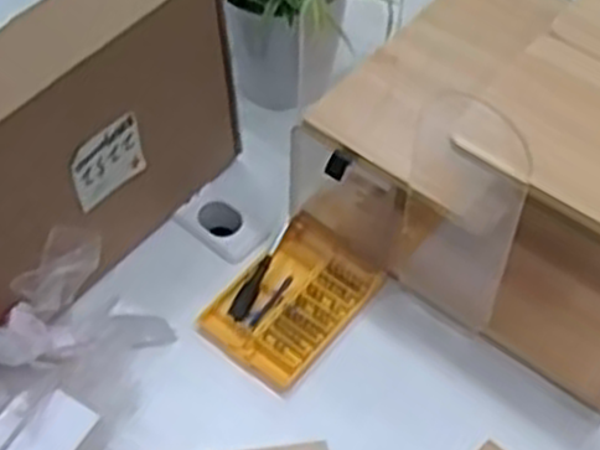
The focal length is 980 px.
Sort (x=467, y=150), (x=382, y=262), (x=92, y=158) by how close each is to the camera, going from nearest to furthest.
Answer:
1. (x=467, y=150)
2. (x=92, y=158)
3. (x=382, y=262)

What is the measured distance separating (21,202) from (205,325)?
0.221m

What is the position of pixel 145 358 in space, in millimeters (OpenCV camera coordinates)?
(-143, 124, 918)

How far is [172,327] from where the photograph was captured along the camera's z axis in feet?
3.051

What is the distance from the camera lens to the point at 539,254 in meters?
0.894

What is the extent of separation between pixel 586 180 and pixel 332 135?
22.6cm

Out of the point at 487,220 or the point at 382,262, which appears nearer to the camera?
the point at 487,220

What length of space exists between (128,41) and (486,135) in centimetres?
30.3

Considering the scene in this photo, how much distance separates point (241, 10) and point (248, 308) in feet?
0.967

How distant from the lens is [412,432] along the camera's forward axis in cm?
88.1

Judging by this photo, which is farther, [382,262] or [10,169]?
[382,262]

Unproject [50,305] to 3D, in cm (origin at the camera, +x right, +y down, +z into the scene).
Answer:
(-22.5, 7.2, 88.7)

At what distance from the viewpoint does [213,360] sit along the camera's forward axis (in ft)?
3.015

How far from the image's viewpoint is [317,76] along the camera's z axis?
1.046 m

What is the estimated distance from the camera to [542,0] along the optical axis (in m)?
0.972

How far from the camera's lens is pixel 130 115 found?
2.835ft

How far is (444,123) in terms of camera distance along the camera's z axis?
771 millimetres

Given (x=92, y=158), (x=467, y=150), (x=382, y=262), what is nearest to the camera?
(x=467, y=150)

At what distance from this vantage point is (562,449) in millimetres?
865

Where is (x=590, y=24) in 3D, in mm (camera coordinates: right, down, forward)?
(247, -170, 825)

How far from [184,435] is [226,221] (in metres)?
0.239

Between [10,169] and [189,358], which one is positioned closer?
[10,169]

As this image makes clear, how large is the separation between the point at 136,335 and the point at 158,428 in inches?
3.46
